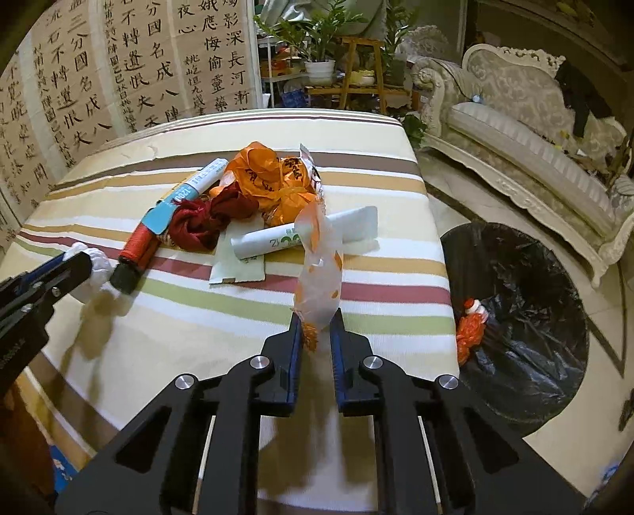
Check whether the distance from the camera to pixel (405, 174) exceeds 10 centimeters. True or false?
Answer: True.
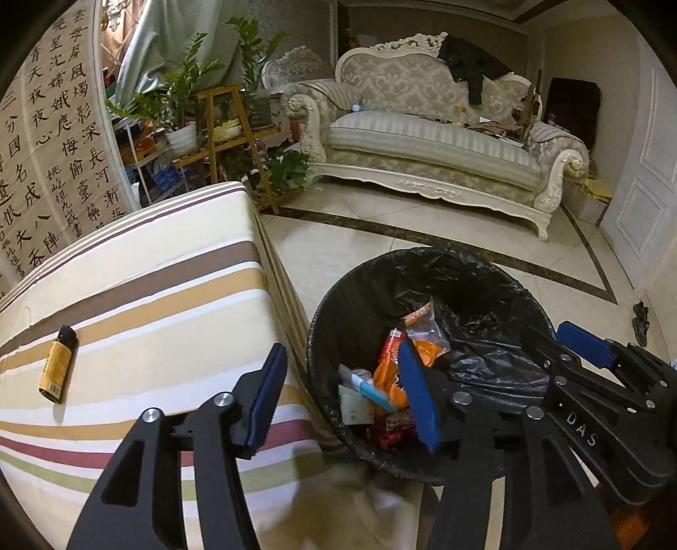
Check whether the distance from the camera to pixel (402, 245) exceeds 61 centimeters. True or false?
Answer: True.
